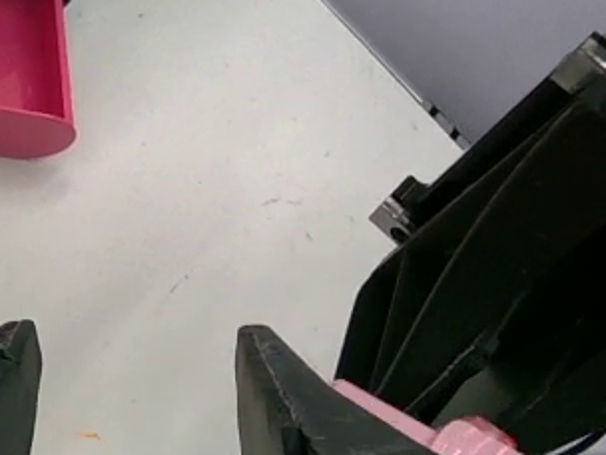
1. How far does pixel (268,246) lie from the point of view of this shot in mm? Just the number.
531
2. Could you estimate how far pixel (164,130) is from the camera in mm? Just the number.
517
3. How much farther into the scene does pixel (132,30) lie than pixel (553,244) in mm? Just the number.
367
4. I'm trying to tell which is farther from the camera, pixel (198,58) or pixel (387,40).
pixel (387,40)
5. Tell me how far into the scene pixel (303,428) sits, measured from the camera. Use mm. Just the number.
92
6. How far apart are pixel (303,428) and pixel (198,58) in real space, point to point in mm? Just the number.
508
7. How far would I have to move to get from pixel (387,40) to pixel (132,30) in a straight line in mm? Just the number.
308
8. Distance, pixel (268,246) to pixel (553,244) in mm? Just the number.
366
